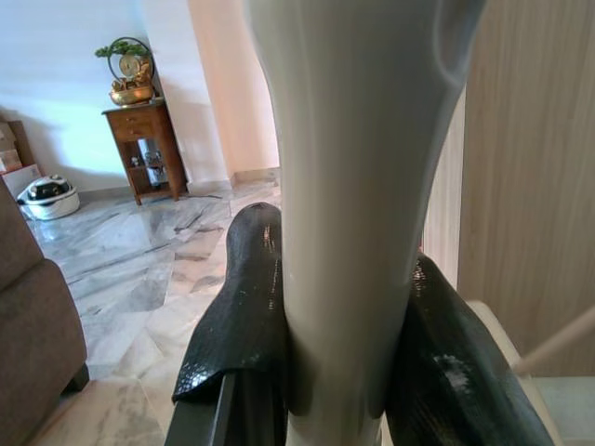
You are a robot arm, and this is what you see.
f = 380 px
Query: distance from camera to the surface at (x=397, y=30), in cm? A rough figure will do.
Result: 6 cm.
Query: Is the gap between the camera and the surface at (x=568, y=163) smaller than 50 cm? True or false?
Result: False.
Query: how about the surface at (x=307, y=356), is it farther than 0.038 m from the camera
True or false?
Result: True.
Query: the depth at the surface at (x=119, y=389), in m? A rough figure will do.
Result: 1.16 m.
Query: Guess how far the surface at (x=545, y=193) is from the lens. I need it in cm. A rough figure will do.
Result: 79 cm.
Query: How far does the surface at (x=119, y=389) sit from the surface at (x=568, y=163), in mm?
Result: 1342 mm.
